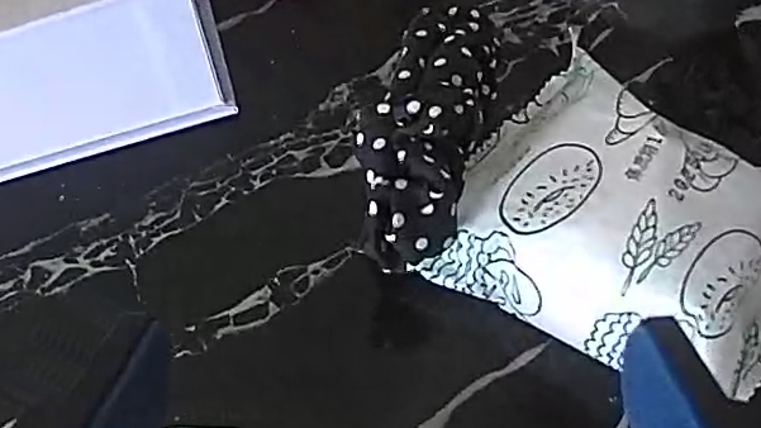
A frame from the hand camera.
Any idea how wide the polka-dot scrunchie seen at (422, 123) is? 3.0 centimeters
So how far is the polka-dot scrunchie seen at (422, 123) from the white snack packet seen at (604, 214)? 5.0 centimeters
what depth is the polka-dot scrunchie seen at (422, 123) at 19.2 centimeters
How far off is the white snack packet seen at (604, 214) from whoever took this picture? 17.2 centimeters
